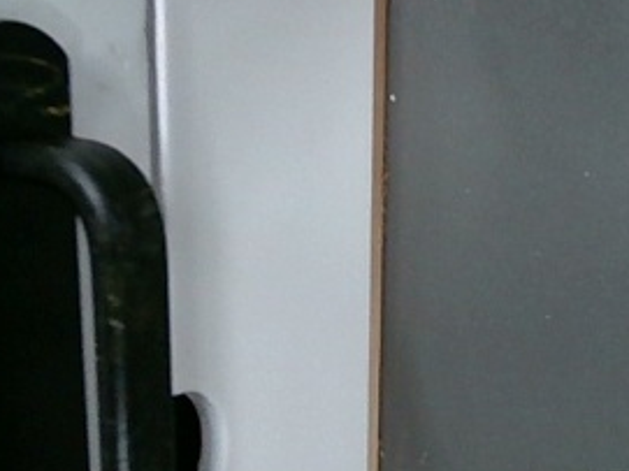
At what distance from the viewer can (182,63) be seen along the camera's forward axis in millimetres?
207

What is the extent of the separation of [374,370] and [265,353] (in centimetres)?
7.9

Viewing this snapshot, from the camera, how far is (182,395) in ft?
0.717

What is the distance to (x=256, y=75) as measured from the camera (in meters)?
0.232

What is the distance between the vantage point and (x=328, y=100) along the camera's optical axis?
0.872 ft

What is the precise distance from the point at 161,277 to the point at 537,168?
0.511ft

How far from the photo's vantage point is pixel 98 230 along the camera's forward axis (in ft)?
0.507

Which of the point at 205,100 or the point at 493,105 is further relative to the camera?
the point at 493,105

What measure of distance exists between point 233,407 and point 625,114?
14.2 centimetres

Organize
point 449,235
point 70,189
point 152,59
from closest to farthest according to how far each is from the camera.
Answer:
point 70,189, point 152,59, point 449,235

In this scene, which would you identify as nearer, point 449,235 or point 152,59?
point 152,59

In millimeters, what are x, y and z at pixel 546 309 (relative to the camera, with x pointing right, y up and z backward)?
(75, -24, -288)

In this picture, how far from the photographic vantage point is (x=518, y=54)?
0.276 m

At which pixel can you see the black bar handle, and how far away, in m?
(66, 397), 0.184 m

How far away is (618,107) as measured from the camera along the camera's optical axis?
10.38 inches

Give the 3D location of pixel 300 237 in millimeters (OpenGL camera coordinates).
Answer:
(-4, 0, -261)

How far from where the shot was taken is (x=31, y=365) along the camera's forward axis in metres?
0.177

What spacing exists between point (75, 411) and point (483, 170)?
157mm
